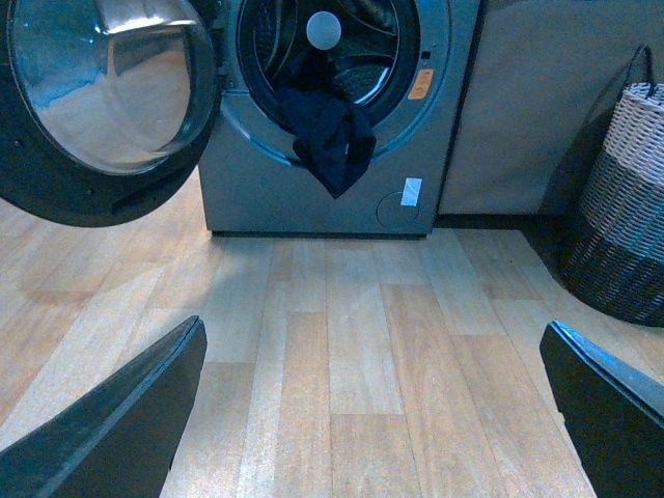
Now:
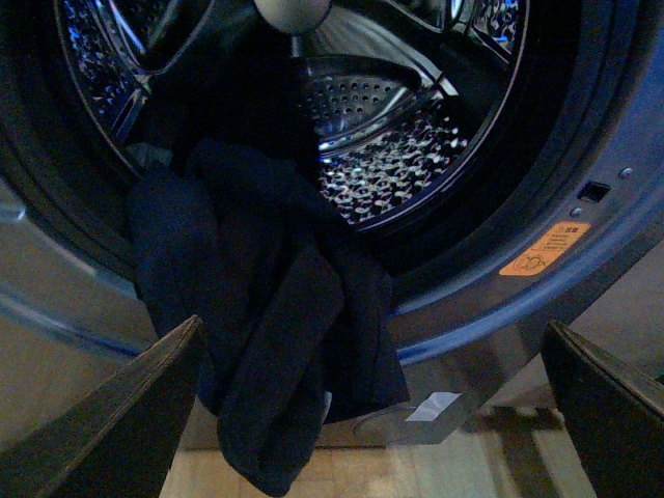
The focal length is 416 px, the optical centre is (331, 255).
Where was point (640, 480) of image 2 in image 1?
on the gripper
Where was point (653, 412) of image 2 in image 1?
on the gripper
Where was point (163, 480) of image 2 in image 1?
on the gripper
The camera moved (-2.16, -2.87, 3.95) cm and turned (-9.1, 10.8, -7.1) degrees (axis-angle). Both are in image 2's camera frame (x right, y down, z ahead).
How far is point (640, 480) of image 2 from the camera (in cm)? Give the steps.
Same point in image 1: it moves with the camera, so can't triangulate
Depth ≈ 7.1 cm
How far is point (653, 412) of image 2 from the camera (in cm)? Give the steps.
Same point in image 1: it moves with the camera, so can't triangulate
Depth ≈ 6.9 cm
